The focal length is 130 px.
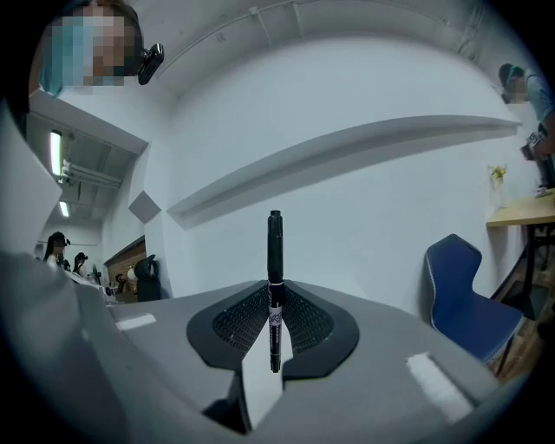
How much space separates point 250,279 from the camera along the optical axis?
0.719 metres

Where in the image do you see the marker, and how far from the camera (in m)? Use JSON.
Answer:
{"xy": [274, 259], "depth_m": 0.100}

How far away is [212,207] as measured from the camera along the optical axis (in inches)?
34.31

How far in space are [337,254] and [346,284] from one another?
6.33 inches

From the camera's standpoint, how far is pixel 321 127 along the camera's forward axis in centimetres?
52.7

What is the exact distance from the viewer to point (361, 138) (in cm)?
57.8

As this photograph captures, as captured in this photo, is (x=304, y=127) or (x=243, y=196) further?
(x=243, y=196)

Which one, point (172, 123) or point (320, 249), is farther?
point (172, 123)

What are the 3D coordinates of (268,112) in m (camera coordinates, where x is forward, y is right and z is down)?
(0.626, -0.059, -0.605)

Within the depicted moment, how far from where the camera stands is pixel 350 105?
494mm

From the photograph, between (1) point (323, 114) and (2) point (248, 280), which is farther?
(2) point (248, 280)

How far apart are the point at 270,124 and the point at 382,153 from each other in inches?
25.51

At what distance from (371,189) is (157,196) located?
1380mm

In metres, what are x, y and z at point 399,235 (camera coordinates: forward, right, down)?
(0.513, 0.601, 0.086)

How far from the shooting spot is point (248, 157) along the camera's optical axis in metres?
0.622

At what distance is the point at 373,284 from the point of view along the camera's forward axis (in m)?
0.522

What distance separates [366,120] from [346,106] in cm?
13.5

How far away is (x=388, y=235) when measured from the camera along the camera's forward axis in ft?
1.746
